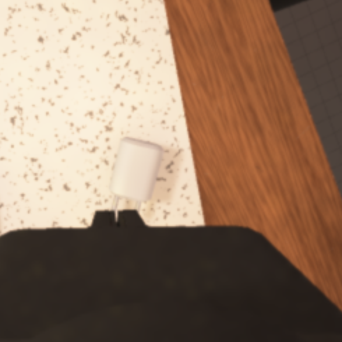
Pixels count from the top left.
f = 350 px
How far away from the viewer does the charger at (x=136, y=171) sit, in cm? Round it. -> Maybe 27 centimeters.
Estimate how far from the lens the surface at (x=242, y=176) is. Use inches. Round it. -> Roughly 13 inches.
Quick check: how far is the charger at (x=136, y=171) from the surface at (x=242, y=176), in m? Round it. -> Approximately 0.10 meters.
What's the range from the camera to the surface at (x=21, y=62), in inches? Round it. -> Around 10 inches.
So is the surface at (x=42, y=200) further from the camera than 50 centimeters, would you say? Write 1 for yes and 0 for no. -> 0
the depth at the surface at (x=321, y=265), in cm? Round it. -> About 37 centimeters from the camera.
